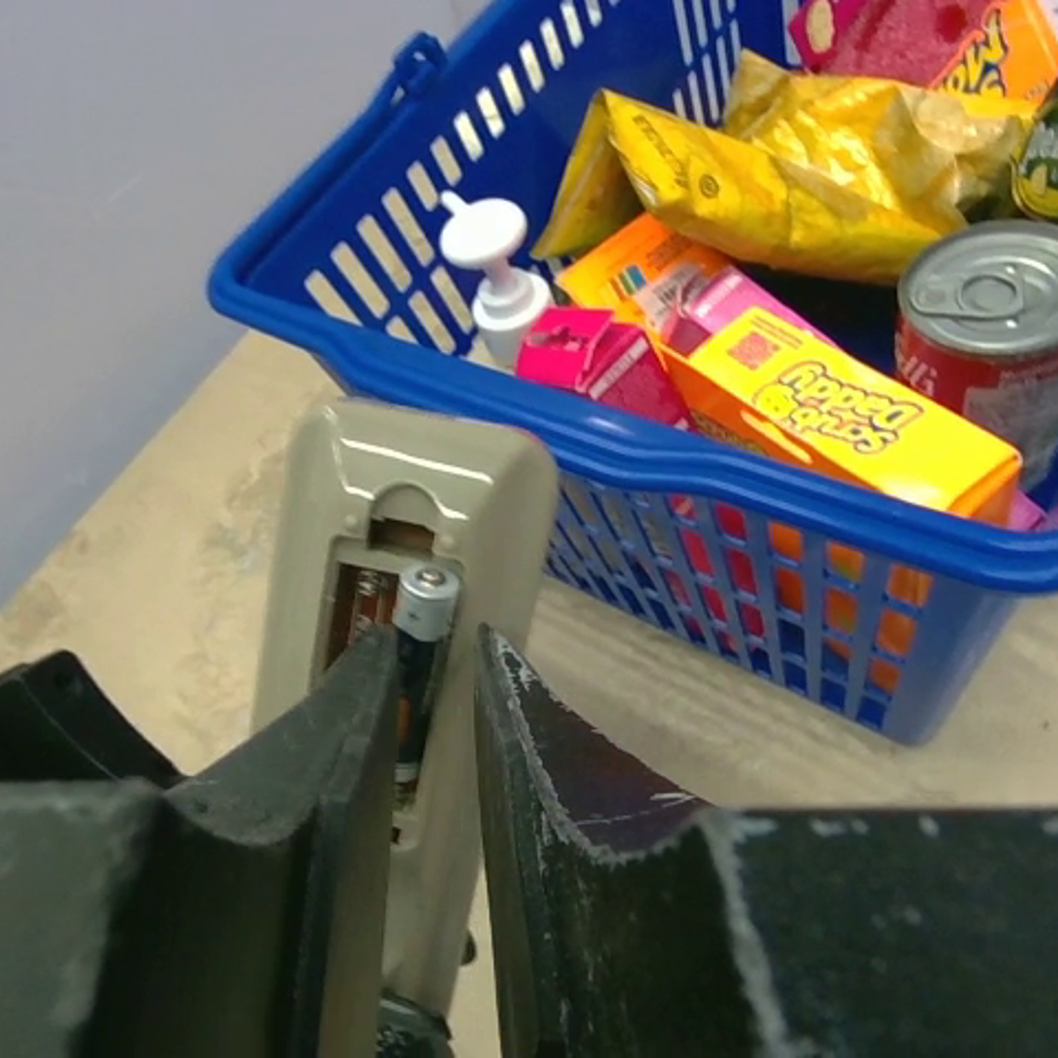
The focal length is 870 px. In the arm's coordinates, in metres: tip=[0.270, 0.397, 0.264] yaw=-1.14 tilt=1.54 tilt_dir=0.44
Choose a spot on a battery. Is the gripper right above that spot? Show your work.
Battery: at (424, 600)
Where the gripper would land: (434, 646)
Offset right in the picture ≈ 0.002 m
Offset up in the picture ≈ 0.002 m
Picture right, in the arm's axes = (cos(yaw), sin(yaw)) = (cos(-1.14), sin(-1.14)) = (0.418, -0.909)
Picture up, in the arm's axes = (-sin(yaw), cos(yaw)) = (0.909, 0.418)
Move = offset right * picture right + offset up * picture up = 0.002 * (0.418, -0.909) + 0.002 * (0.909, 0.418) = (0.003, -0.001) m
Target = tip + move = (0.270, 0.397) + (0.003, -0.001) = (0.273, 0.396) m
Distance to move = sqrt(0.003^2 + (-0.001)^2) = 0.003 m
Lined up (within 0.02 m)? 0.003 < 0.02, so yes
